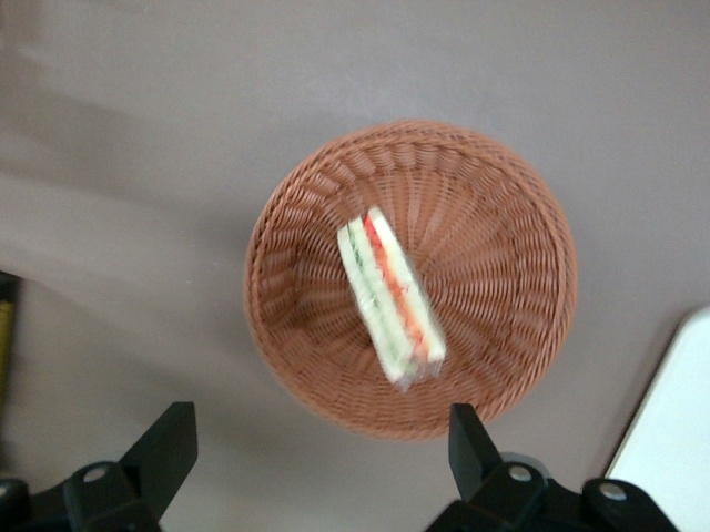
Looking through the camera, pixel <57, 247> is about 0.436 m away.
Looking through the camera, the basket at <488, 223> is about 0.405 m away.
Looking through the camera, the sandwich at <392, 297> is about 0.338 m away.
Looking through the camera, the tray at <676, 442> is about 0.461 m away.
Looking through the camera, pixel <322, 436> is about 0.476 m away.
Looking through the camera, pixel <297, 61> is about 0.388 m away.
